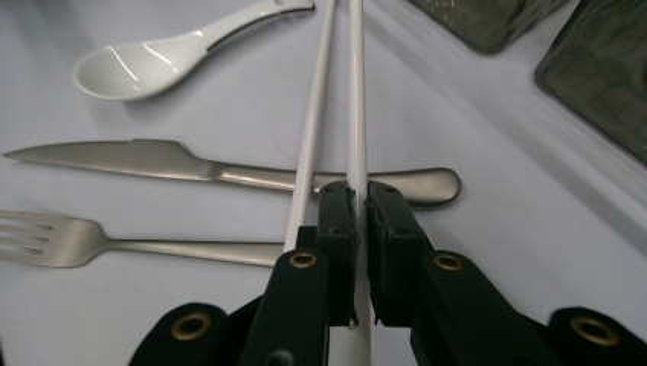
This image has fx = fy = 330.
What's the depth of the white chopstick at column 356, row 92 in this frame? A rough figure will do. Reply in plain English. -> In camera coordinates, the white chopstick at column 356, row 92 has a depth of 15 cm.
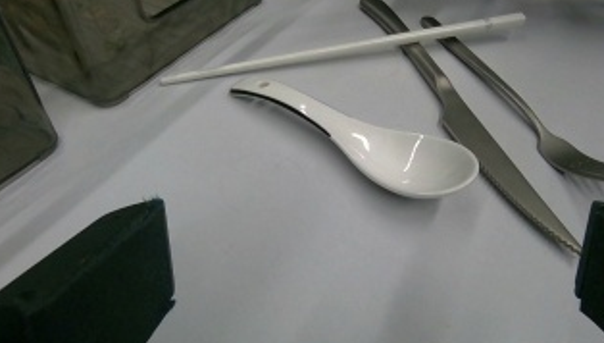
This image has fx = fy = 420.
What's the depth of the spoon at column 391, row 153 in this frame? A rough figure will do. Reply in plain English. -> In camera coordinates, the spoon at column 391, row 153 has a depth of 20 cm.
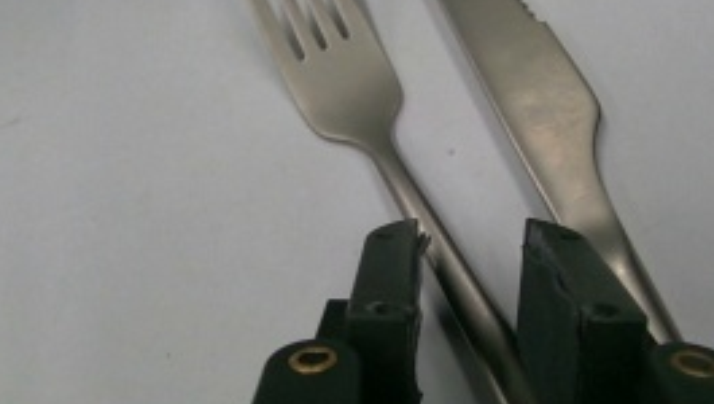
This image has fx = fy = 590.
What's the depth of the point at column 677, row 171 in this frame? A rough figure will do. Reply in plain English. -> In camera coordinates, the point at column 677, row 171 has a depth of 11 cm.
